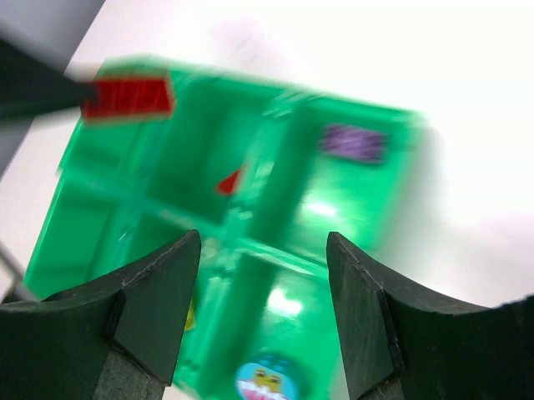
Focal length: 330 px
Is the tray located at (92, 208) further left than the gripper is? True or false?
true
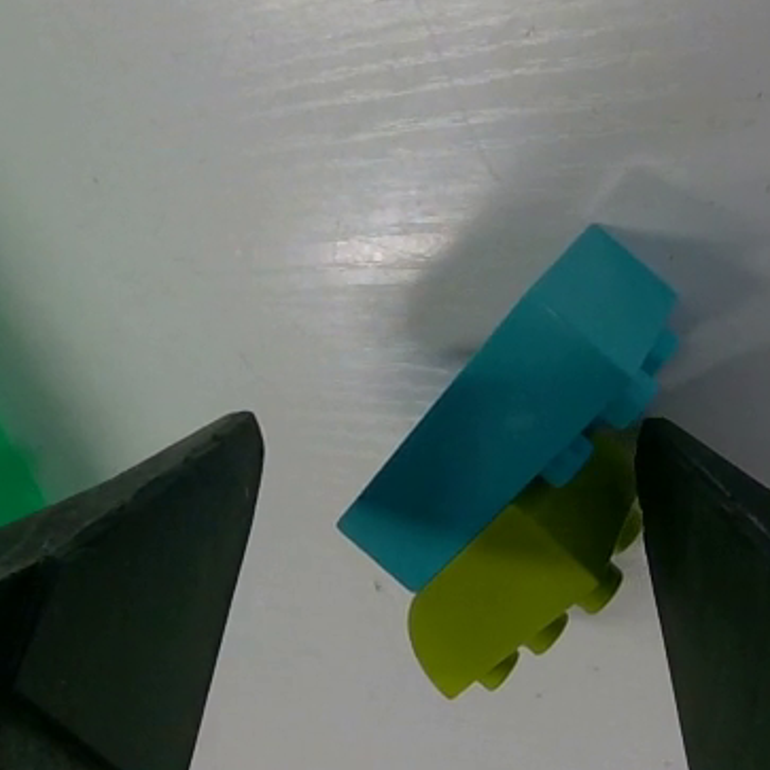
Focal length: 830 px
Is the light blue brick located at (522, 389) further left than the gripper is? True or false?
false
